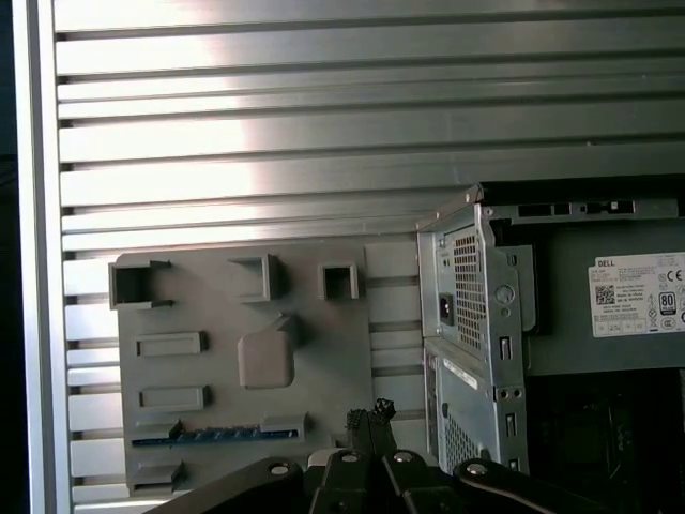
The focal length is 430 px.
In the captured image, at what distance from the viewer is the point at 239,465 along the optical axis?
36.6 cm

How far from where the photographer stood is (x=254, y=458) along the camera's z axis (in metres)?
0.365

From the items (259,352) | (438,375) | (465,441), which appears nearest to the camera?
(259,352)

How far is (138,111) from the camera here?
15.10 inches

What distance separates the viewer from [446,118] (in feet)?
1.269

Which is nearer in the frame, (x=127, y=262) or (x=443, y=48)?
(x=127, y=262)

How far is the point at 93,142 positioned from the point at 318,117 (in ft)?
0.675

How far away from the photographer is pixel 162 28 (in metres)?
0.387

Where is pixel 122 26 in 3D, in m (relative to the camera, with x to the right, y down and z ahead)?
(-0.201, -0.218, 0.386)

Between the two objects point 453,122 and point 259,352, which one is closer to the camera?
point 259,352

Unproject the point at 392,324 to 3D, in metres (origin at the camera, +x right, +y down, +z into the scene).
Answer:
(0.046, 0.056, 0.380)

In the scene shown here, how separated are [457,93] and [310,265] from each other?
0.207 m

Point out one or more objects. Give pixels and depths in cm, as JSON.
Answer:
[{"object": "grey fixture plate", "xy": [321, 353], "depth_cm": 37.2}]

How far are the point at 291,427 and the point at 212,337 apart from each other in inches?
4.05

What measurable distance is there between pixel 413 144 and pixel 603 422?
0.293m

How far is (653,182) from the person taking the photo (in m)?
0.213

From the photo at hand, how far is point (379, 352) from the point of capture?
0.379m

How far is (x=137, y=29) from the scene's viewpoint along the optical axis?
387mm
